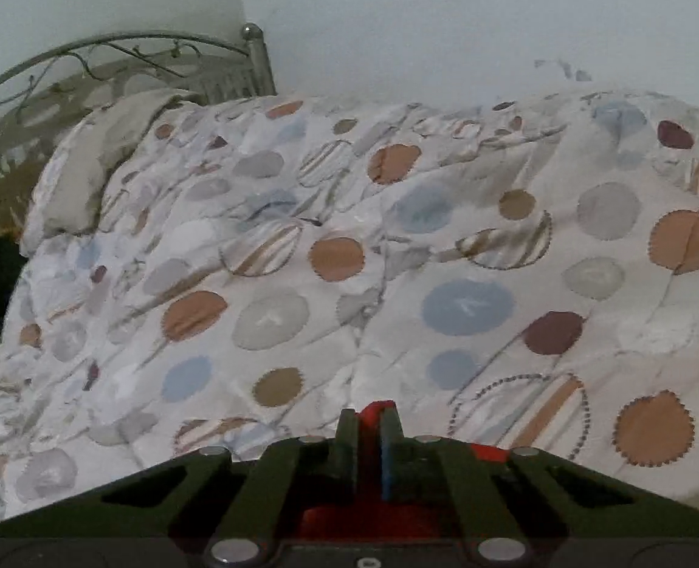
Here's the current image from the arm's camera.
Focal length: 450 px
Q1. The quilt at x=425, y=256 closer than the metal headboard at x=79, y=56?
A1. Yes.

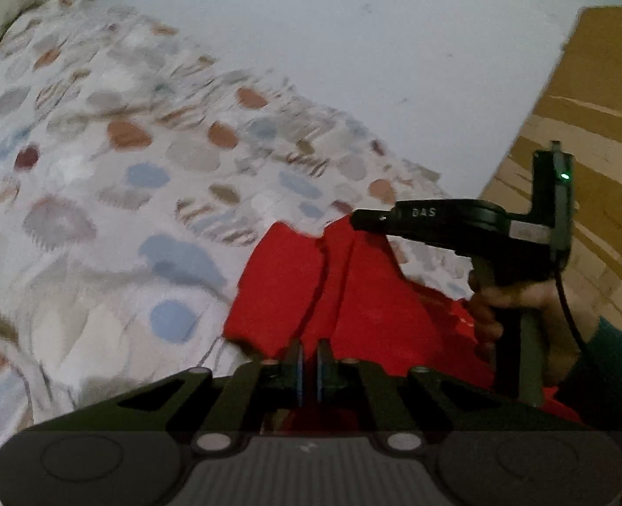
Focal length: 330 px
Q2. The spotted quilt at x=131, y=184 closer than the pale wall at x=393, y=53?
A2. Yes.

